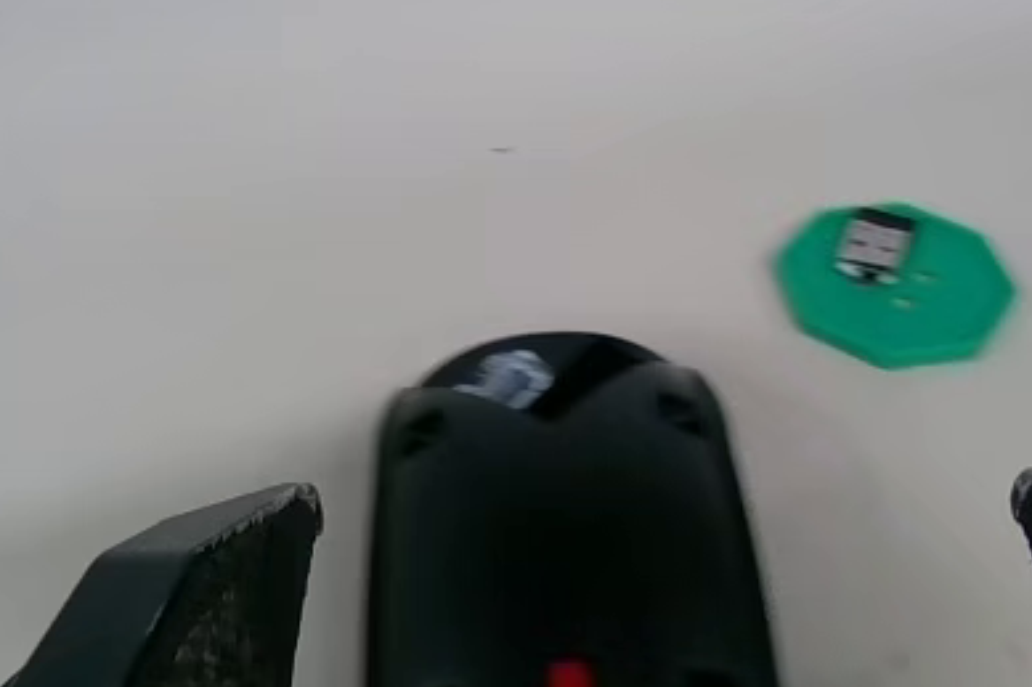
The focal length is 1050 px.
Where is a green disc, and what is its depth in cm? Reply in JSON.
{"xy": [916, 303], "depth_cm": 20.9}
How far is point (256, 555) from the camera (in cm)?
8.6
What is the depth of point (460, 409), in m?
0.174
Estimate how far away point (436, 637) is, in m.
0.145
